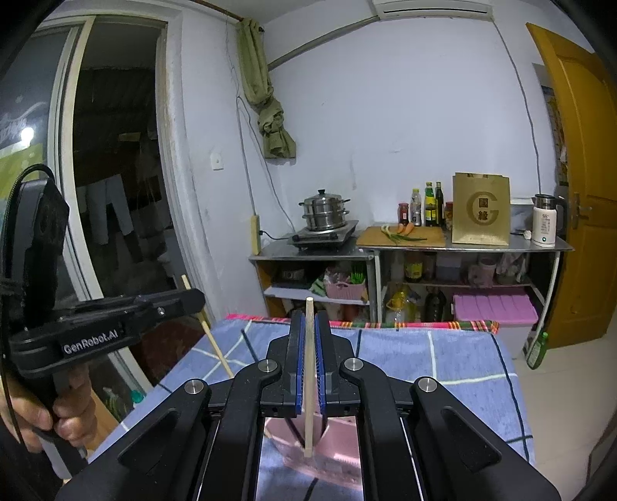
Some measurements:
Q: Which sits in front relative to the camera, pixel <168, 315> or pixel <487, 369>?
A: pixel <168, 315>
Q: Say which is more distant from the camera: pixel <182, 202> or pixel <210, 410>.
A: pixel <182, 202>
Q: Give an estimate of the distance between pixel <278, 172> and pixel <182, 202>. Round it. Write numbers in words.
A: eighty-one centimetres
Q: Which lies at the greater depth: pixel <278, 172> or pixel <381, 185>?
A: pixel <278, 172>
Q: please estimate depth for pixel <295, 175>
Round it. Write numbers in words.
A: one hundred sixty-three centimetres
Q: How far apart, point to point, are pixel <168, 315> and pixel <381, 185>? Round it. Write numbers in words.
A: one hundred forty-eight centimetres
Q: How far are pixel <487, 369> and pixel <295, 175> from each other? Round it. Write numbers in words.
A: one hundred sixty centimetres
